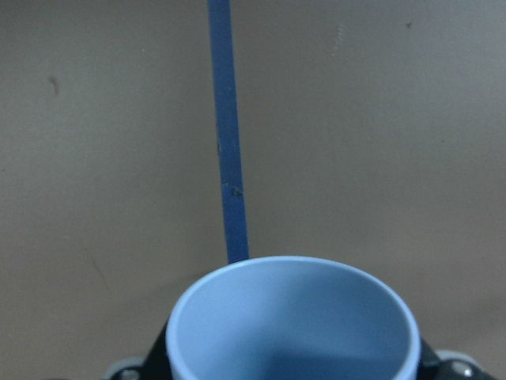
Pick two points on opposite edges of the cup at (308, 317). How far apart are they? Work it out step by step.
Actual size ≈ 8.7 cm
Endpoints: (170, 317), (413, 317)
Size in the image = 413 - 170 = 243 px
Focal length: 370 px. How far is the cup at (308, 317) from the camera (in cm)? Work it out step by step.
Depth = focal length * actual size / size in the image = 370 * 8.7 / 243 = 13.2 cm
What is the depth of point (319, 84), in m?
0.17
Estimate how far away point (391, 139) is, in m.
0.18
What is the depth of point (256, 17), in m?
0.17
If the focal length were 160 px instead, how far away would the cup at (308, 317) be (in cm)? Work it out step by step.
Depth = focal length * actual size / size in the image = 160 * 8.7 / 243 = 5.7 cm
